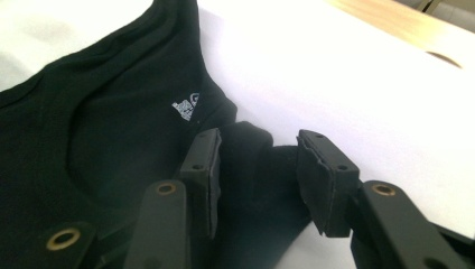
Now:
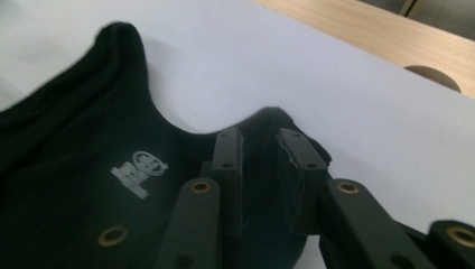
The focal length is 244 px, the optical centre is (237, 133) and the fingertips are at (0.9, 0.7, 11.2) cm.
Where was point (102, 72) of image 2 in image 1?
[159, 28]
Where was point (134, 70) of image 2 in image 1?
[188, 29]
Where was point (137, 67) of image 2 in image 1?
[190, 27]
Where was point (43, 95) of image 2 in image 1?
[108, 43]
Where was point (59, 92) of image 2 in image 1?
[122, 41]
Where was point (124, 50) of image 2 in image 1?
[180, 12]
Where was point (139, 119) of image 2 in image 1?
[190, 69]
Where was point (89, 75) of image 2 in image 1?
[147, 30]
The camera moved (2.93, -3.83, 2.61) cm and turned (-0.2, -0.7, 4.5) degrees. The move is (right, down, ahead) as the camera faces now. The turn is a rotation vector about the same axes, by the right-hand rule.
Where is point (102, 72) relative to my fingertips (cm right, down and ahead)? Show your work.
Match in image 1: (159, 28)
Lens distortion: small
Without the rotation = (159, 28) rotated by (0.2, 0.7, -4.5) degrees = (154, 34)
Shift in x = 154 - 102 = 52 px
Pixels from centre = 154 - 237 = -83 px
Depth = (focal length * move right - pixels from centre * move ahead) / shift = (244 * 2.93 - (-83) * 2.61) / 52 = (714.92 - (-216.63)) / 52 = 931.55 / 52 = 17.9 cm
Right of the camera = (x - centre x) * depth / focal length = (102 - 237) * 17.9 / 244 = -9.9 cm
Down from the camera = (y - centre y) * depth / focal length = (72 - 133) * 17.9 / 244 = -4.5 cm
Offset = (right, down, depth) - fingertips = (-9.9, -4.5, 17.9) - (0.9, 0.7, 11.2) = (-10.8, -5.2, 6.7) cm
Between the fingers? no
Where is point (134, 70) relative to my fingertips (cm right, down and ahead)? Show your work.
Match in image 1: (188, 29)
Lens distortion: small
Without the rotation = (188, 29) rotated by (0.2, 0.7, -4.5) degrees = (183, 32)
Shift in x = 183 - 134 = 49 px
Pixels from centre = 183 - 237 = -54 px
Depth = (focal length * move right - pixels from centre * move ahead) / shift = (244 * 2.93 - (-54) * 2.61) / 49 = (714.92 - (-140.94)) / 49 = 855.86 / 49 = 17.5 cm
Right of the camera = (x - centre x) * depth / focal length = (134 - 237) * 17.5 / 244 = -7.4 cm
Down from the camera = (y - centre y) * depth / focal length = (70 - 133) * 17.5 / 244 = -4.5 cm
Offset = (right, down, depth) - fingertips = (-7.4, -4.5, 17.5) - (0.9, 0.7, 11.2) = (-8.3, -5.2, 6.3) cm
Between the fingers? no
